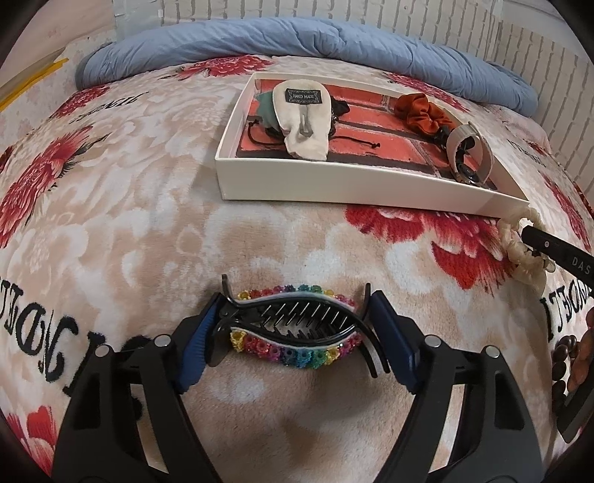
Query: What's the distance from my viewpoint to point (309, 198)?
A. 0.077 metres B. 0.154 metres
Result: B
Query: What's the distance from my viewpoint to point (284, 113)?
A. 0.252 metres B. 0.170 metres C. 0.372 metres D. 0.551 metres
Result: B
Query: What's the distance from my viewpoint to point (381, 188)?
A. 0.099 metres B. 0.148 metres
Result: B
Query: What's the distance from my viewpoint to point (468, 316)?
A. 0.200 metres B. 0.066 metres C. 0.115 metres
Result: C
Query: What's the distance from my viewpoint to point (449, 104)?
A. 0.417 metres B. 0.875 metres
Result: A
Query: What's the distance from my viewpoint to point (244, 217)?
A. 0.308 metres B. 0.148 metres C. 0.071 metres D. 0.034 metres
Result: B
